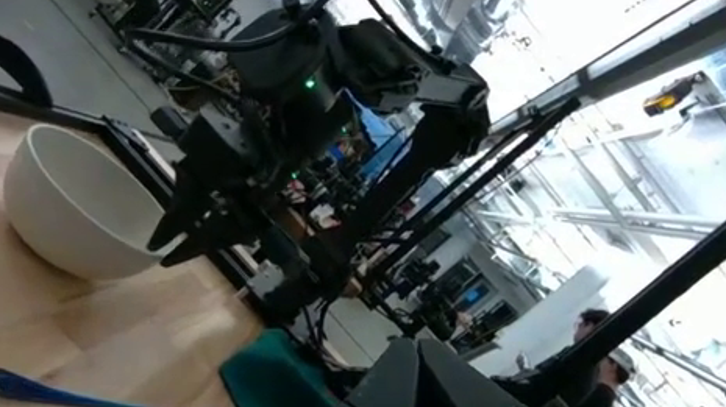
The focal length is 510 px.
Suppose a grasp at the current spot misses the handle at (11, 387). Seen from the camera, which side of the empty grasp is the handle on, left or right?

Left.

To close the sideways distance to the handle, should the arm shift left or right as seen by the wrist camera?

Left.

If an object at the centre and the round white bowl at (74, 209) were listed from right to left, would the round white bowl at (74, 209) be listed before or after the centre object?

After.

